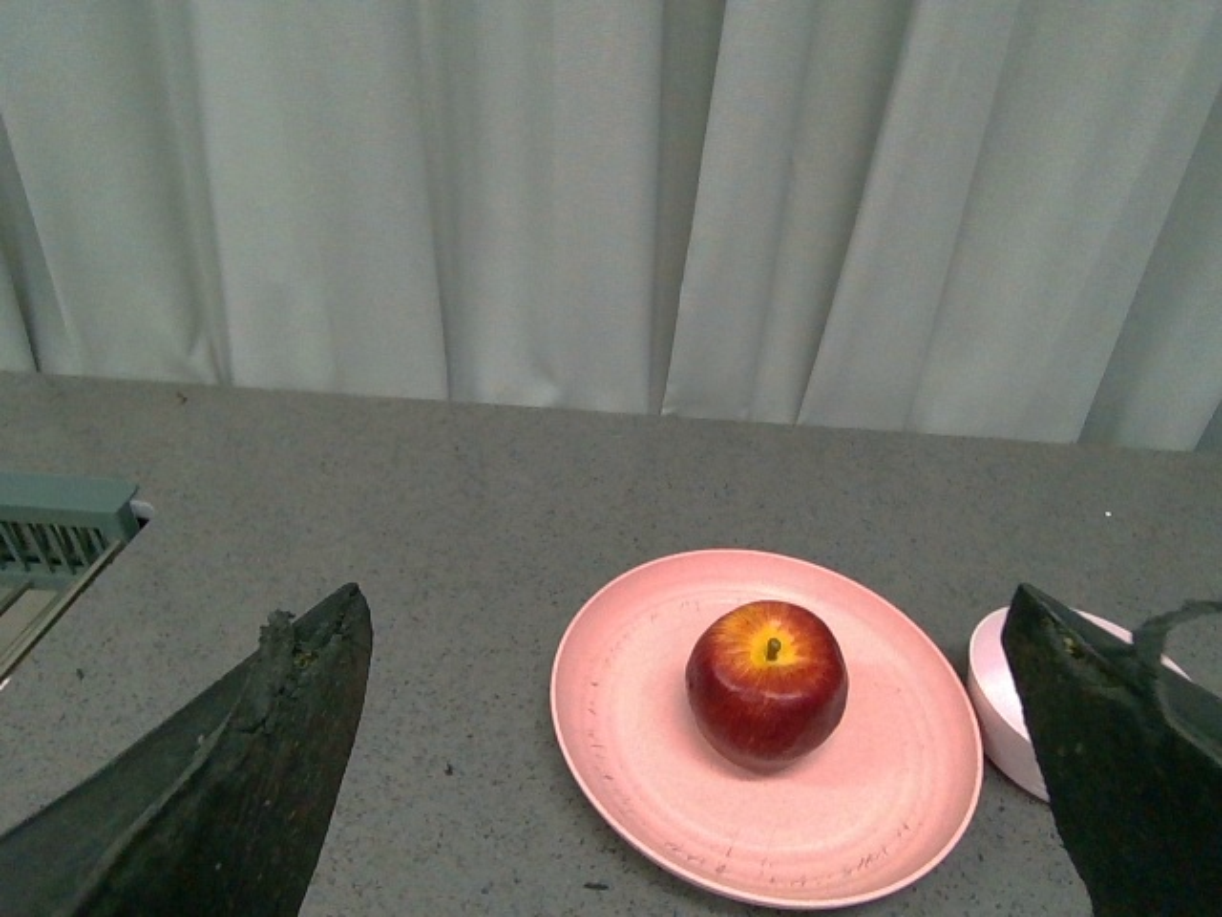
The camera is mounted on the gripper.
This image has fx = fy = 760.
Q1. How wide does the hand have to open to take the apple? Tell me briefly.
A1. About 3.1 inches, judging by the image.

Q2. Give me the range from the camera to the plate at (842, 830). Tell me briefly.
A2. 14.6 inches.

